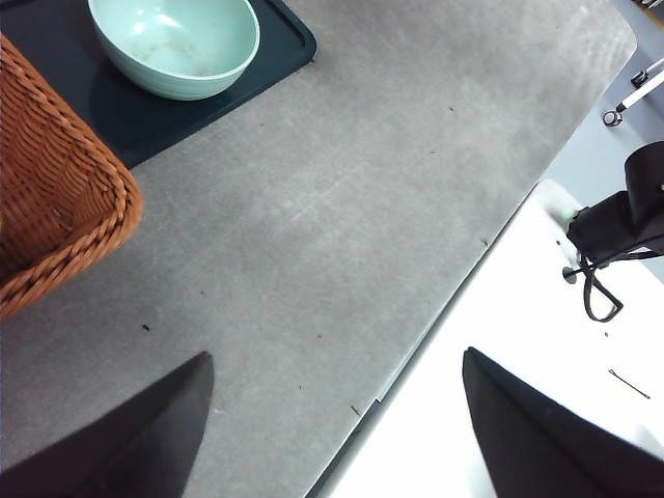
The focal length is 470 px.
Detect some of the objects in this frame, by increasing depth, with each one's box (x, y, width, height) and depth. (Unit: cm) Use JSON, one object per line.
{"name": "brown wicker basket", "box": [0, 33, 142, 288], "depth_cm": 30.1}
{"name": "black tray", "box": [0, 0, 316, 168], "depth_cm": 36.2}
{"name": "light green bowl", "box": [88, 0, 171, 101], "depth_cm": 40.4}

